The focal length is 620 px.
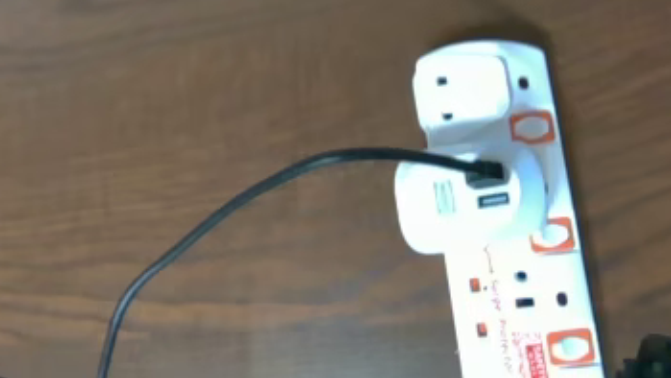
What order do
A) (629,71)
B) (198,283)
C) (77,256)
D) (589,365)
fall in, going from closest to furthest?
(589,365) < (629,71) < (198,283) < (77,256)

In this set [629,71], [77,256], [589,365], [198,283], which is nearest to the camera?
[589,365]

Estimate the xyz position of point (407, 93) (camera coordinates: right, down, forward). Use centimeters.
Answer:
(4.1, -5.6, 36.9)

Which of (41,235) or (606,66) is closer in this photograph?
(606,66)

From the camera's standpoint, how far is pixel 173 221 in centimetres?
40.6

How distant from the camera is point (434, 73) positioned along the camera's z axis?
33.5 centimetres

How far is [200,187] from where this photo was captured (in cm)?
40.3

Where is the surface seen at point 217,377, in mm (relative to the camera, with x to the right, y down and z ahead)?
(-74, 118, 386)

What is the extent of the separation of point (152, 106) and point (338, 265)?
0.557ft

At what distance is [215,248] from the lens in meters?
0.395

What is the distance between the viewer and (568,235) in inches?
12.53

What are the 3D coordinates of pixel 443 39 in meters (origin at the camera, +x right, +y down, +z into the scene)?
(0.062, -0.087, 0.366)

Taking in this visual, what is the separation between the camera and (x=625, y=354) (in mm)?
326

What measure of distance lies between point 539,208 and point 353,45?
15.4cm

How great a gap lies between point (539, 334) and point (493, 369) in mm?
28

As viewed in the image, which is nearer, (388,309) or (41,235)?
(388,309)

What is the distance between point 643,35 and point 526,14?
0.198ft

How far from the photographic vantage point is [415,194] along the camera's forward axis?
30.5cm

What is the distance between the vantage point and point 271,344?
37.9 cm

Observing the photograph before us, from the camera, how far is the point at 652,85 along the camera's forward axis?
0.335m

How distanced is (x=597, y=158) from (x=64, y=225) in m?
0.346

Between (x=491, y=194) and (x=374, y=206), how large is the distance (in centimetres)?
9.1

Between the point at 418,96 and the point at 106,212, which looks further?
the point at 106,212
